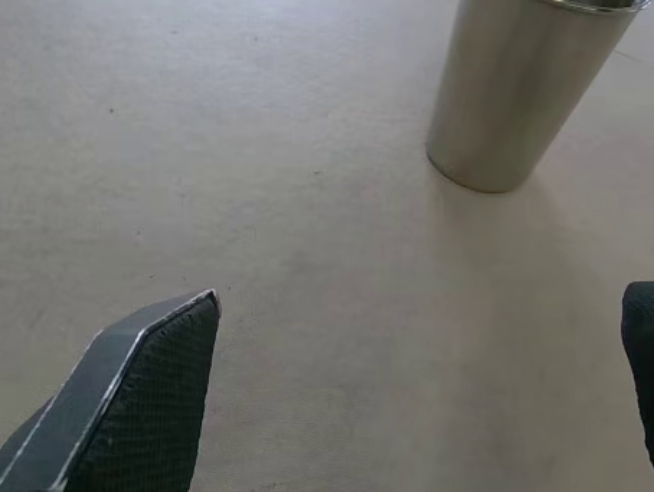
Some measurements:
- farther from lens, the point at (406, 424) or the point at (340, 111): the point at (340, 111)
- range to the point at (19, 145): 19 centimetres
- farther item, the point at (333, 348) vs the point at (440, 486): the point at (333, 348)
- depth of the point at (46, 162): 19 centimetres
